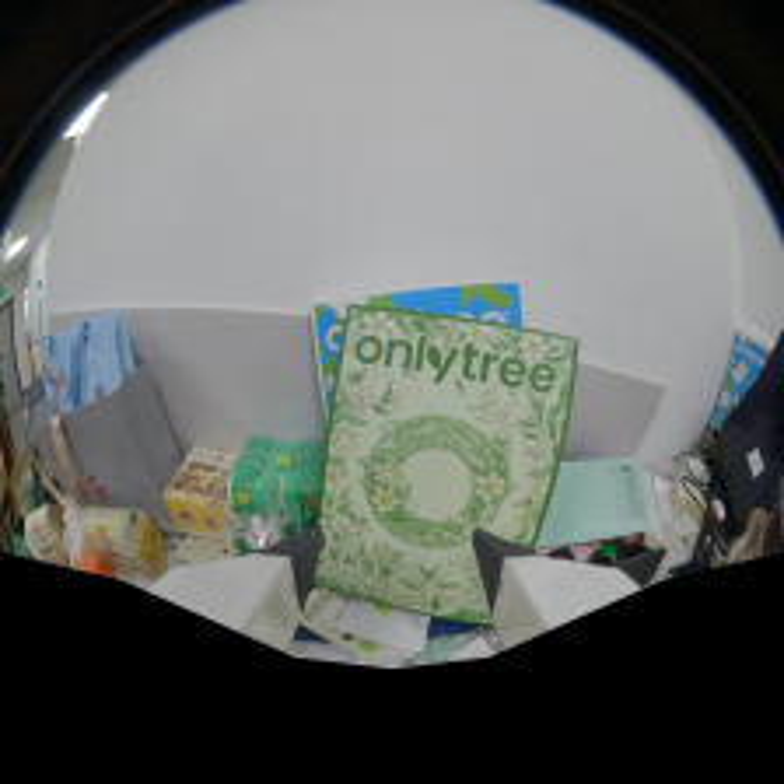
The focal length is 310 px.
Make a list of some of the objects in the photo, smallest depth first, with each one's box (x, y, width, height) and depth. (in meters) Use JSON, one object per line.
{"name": "blue onlytree package", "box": [315, 284, 207, 129], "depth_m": 0.245}
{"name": "yellow tissue pack", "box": [164, 448, 74, 88], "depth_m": 0.293}
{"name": "green tissue pack", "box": [231, 438, 95, 98], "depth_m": 0.312}

